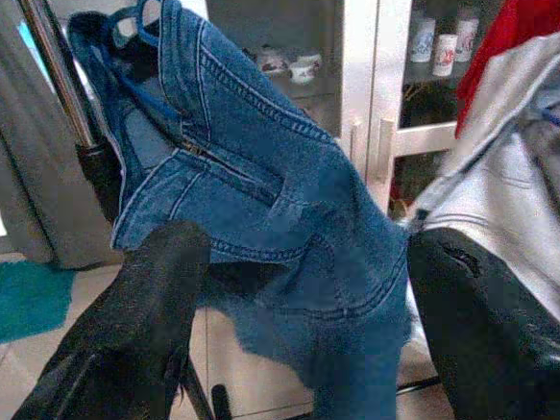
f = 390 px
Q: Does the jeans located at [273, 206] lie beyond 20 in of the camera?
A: no
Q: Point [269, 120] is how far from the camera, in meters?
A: 0.253
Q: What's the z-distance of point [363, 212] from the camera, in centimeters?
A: 26.2
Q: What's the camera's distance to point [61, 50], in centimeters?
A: 25.7
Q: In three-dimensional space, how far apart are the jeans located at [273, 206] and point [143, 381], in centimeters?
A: 20.4
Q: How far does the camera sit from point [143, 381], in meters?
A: 0.064
